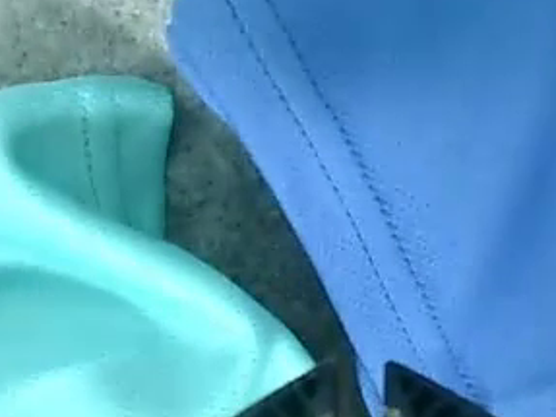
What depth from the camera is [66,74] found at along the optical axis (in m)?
0.180

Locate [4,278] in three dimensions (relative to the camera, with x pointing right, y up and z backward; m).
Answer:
(-0.050, -0.013, -0.171)

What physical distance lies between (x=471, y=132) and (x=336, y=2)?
3.5 centimetres

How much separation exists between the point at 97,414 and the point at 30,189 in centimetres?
4.1

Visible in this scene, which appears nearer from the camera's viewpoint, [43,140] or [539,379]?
[43,140]

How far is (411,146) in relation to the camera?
16.3 centimetres

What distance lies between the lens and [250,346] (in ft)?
0.531

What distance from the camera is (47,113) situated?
0.160m

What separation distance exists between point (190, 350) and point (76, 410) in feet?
0.073

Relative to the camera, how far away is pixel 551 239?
0.558 feet

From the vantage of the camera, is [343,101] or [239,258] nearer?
[343,101]

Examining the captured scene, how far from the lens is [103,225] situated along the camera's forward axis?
159mm

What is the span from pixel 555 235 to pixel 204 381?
7.4cm

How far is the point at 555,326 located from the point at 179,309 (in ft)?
0.251

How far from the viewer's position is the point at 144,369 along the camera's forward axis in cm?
16.3

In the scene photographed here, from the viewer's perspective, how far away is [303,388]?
0.124 metres

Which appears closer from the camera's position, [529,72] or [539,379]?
[529,72]

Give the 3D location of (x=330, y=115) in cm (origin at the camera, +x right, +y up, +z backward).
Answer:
(1.0, 1.7, -16.2)

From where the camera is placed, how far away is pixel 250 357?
161 millimetres

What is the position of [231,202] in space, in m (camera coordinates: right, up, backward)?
(-0.010, 0.001, -0.187)

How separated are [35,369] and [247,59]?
0.220 ft
